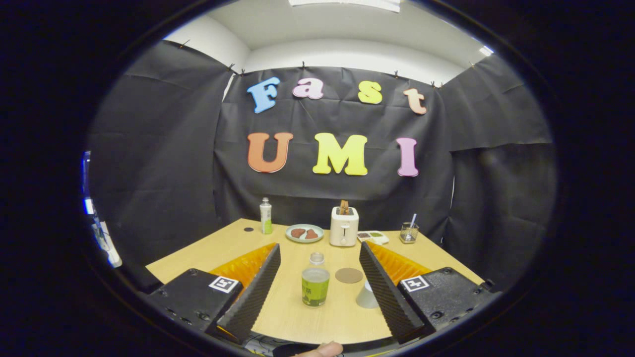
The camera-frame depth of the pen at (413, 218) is 75.2 cm.
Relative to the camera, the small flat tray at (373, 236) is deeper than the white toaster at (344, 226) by 10.1 cm.
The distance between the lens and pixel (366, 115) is 99.6 cm.
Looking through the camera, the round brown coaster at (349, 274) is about 42.4 cm away.
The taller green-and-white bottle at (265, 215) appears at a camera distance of 74.1 cm.
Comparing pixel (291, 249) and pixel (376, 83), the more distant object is pixel (376, 83).
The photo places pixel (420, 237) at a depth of 74.4 cm.
